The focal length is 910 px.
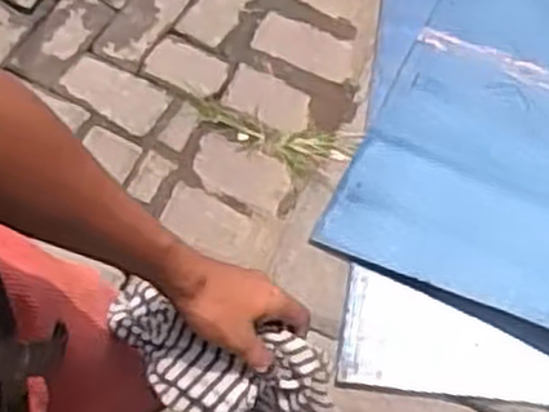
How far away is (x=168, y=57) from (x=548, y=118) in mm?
692

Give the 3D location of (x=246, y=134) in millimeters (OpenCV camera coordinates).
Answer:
(-52, -128, 1631)

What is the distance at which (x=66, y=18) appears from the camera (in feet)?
5.593

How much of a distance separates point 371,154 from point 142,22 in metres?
0.506

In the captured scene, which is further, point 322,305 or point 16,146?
point 322,305

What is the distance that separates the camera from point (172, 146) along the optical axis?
160.9 cm

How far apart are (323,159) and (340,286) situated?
9.02 inches

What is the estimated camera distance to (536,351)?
1.489 meters

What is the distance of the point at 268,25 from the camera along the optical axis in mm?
1712

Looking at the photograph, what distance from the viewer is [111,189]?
59.3 centimetres

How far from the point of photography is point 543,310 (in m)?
1.445

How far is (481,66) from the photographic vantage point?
1.683 metres

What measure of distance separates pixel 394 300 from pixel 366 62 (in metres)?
0.451

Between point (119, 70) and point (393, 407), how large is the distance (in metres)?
0.768

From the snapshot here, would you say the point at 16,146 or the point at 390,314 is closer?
the point at 16,146

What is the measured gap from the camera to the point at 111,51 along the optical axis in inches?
66.66

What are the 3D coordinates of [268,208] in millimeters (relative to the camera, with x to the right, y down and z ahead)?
(-12, 3, 1589)

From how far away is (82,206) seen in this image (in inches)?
22.46

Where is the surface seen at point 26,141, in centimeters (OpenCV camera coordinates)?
(-14.4, -3.7, 51.9)

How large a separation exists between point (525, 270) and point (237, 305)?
0.898m
